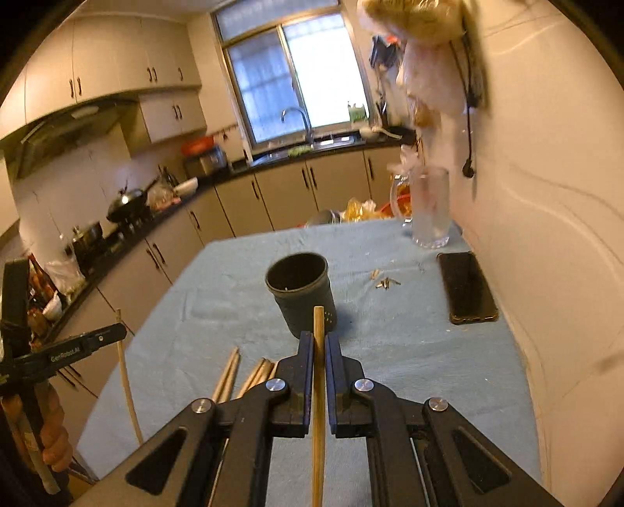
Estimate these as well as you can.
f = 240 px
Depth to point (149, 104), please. 1.08 meters.
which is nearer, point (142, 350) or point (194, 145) Point (142, 350).
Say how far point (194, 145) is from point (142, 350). 1.92 meters.
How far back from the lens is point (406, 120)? 1.27 meters.
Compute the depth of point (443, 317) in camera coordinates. 0.31 meters.
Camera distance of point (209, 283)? 0.52 meters.
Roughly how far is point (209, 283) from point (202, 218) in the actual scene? 1.17 meters.
